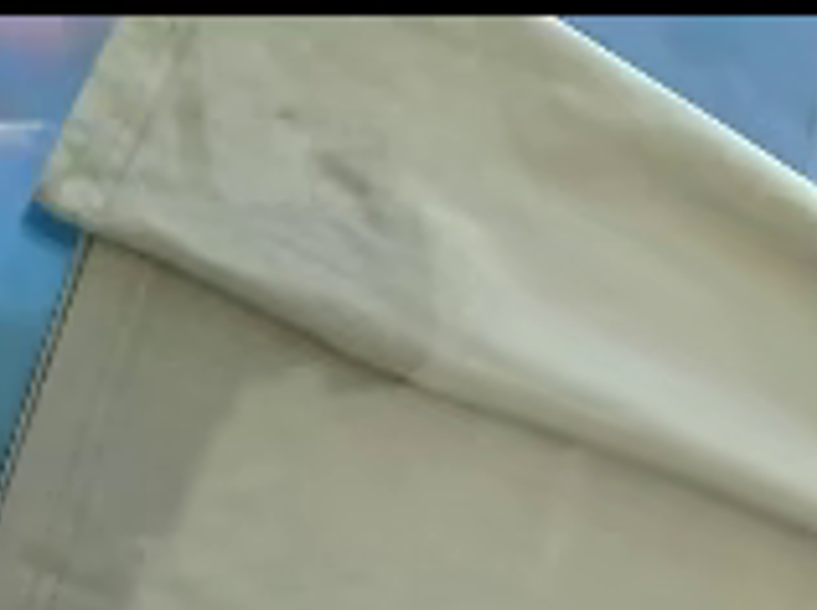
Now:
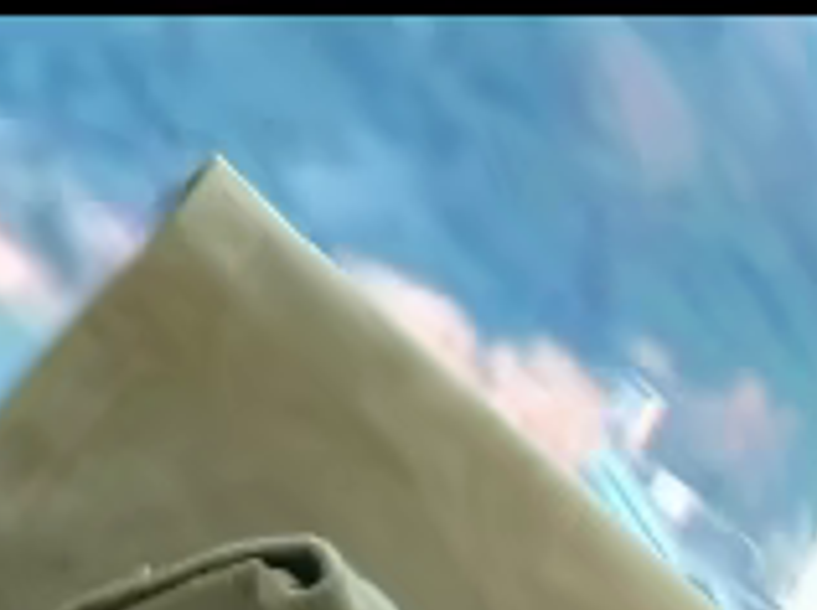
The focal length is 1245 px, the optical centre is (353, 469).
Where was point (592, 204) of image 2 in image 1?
out of view
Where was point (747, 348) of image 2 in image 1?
out of view
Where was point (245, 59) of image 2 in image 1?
out of view
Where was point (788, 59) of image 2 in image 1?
out of view
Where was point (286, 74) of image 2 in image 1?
out of view
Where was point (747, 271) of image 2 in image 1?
out of view
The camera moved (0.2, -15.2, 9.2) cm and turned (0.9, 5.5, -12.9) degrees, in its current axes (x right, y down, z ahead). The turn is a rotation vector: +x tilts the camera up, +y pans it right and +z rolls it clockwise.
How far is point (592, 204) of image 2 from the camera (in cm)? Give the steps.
Same point in image 1: out of view, so can't triangulate
Estimated depth ≈ 36.1 cm
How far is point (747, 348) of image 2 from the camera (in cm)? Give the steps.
Same point in image 1: out of view, so can't triangulate
Estimated depth ≈ 38.3 cm
